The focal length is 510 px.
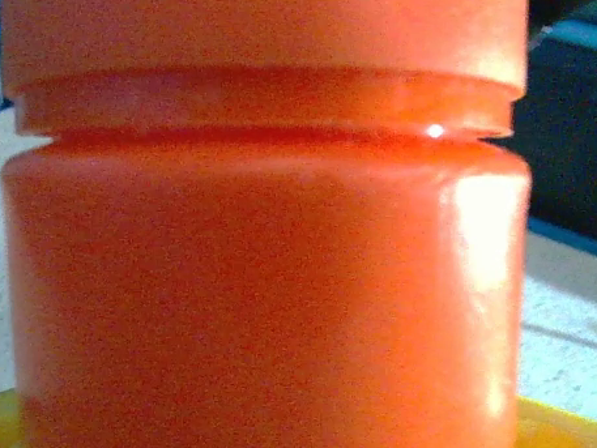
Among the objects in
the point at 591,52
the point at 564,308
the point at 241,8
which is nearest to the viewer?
the point at 241,8

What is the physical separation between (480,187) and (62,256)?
0.133ft

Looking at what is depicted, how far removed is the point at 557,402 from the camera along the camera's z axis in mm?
390

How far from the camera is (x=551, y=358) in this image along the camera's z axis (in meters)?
0.43

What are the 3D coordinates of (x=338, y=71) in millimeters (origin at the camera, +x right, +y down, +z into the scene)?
(4, -13, 45)

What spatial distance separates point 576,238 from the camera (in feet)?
2.07

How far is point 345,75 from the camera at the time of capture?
0.148ft

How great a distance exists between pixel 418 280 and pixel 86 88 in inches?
1.42

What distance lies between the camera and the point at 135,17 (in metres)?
0.04

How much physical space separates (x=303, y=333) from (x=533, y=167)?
649mm

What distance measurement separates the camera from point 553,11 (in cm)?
12.3

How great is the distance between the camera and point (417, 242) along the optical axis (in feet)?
0.15

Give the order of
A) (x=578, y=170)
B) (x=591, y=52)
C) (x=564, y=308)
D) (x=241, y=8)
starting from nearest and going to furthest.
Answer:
(x=241, y=8), (x=564, y=308), (x=591, y=52), (x=578, y=170)

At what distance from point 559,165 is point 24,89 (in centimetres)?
65.7

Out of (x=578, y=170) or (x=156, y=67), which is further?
(x=578, y=170)

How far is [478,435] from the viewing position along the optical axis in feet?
0.17

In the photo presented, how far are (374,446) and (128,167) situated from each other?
33 millimetres

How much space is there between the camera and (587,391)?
40.8cm

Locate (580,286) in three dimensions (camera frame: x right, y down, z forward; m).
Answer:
(0.279, 0.062, 0.529)

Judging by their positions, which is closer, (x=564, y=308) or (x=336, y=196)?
(x=336, y=196)

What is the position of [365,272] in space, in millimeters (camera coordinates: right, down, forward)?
(6, 4, 46)

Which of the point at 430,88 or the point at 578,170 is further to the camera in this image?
the point at 578,170
